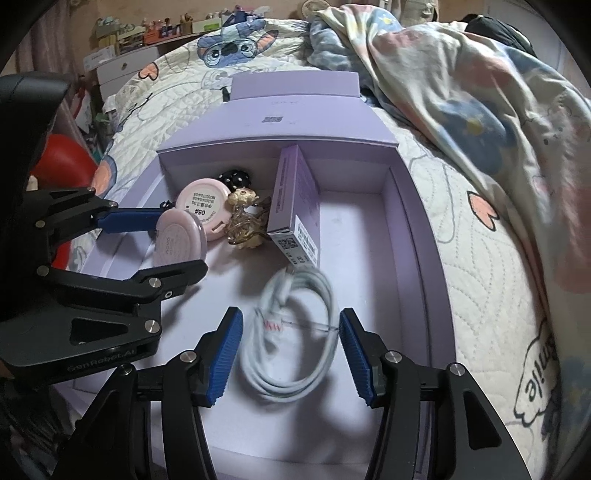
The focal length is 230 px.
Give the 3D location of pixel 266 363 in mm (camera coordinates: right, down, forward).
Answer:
(-15, 66, 123)

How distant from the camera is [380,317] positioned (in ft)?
0.452

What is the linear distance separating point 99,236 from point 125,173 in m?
0.157

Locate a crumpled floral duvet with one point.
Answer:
(480, 111)

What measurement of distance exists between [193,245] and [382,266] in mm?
134

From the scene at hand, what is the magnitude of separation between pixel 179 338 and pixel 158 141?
28.5 centimetres

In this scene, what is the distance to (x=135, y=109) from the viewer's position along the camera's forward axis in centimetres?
30.2

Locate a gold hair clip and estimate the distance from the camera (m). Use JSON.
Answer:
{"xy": [246, 222], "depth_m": 0.163}

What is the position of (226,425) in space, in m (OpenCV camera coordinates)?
(-0.040, 0.105, 0.104)

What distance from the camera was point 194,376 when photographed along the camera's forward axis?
0.205ft

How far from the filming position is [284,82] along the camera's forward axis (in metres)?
0.306

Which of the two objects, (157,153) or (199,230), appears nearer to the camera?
(199,230)

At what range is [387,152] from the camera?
0.161 metres

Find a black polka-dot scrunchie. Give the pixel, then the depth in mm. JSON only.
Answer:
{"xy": [236, 177], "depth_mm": 186}

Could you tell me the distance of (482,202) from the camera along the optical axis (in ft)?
0.663

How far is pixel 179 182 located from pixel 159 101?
0.300 metres

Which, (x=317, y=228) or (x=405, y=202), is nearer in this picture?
(x=405, y=202)

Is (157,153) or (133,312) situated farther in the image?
(157,153)

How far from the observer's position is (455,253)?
16.3 cm

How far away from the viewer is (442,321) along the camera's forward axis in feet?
0.290

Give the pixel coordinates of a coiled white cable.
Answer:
[296, 332]

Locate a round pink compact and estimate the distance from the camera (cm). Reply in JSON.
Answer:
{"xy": [179, 242], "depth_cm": 14.5}

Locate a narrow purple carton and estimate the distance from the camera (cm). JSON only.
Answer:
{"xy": [296, 192], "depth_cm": 13.7}
